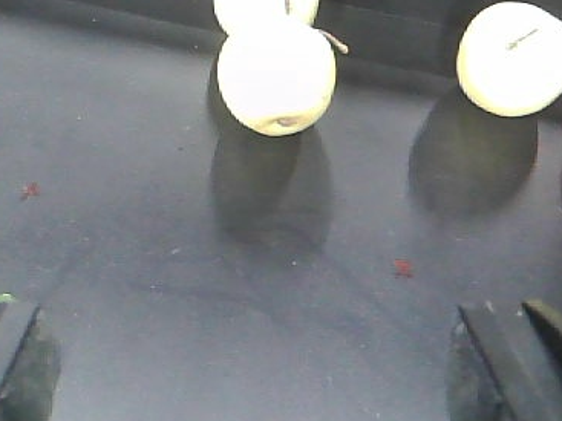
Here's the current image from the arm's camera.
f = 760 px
### Find the real distance, not the image one, between the spot at pixel 547,48 and the spot at pixel 146,54. Answer in millimeters. No need to be exact. Number only.
297

### depth of the spot at pixel 547,48
Answer in millimeters. No need to be exact. Number only.
530

### What's the distance between the spot at pixel 284,231 and the spot at pixel 533,355 in millimeters? No need to be exact. Number only.
396

